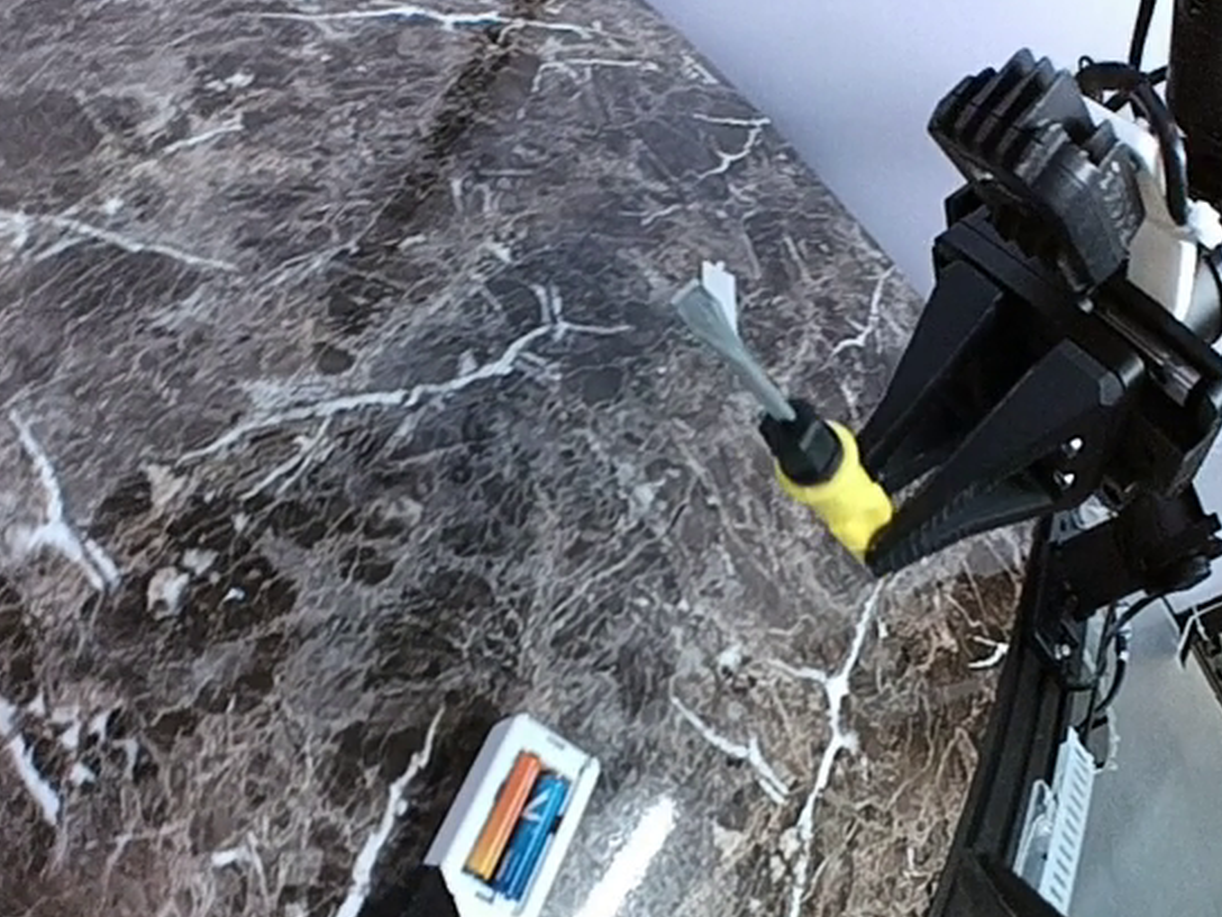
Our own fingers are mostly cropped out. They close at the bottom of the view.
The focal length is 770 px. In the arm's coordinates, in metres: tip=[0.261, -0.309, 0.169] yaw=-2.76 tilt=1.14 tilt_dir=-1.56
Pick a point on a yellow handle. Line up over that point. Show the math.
Yellow handle: at (850, 502)
Going straight down, the gripper lands at: (384, 910)
Offset right in the image ≈ 0.054 m
Offset up in the image ≈ 0.091 m
Image right, in the arm's axes = (cos(yaw), sin(yaw)) = (cos(-2.76), sin(-2.76)) = (-0.928, -0.372)
Image up, in the arm's axes = (-sin(yaw), cos(yaw)) = (0.372, -0.928)
Move = offset right · image right + offset up · image up = 0.054 · (-0.928, -0.372) + 0.091 · (0.372, -0.928) = (-0.016, -0.105) m
Target = tip + move = (0.261, -0.309) + (-0.016, -0.105) = (0.245, -0.414) m
Distance to move = √((-0.016)² + (-0.105)²) = 0.106 m
Already lined up (within 0.02 m)? 0.106 ≥ 0.02, so no
